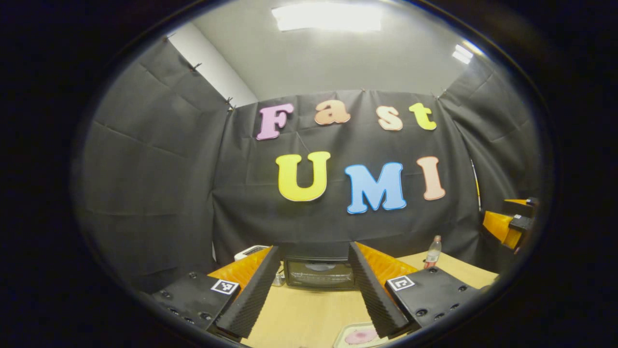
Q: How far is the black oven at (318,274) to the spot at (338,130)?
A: 94.9 centimetres
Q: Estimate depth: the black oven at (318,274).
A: 49.1 centimetres
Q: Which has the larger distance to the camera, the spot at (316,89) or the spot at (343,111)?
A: the spot at (316,89)
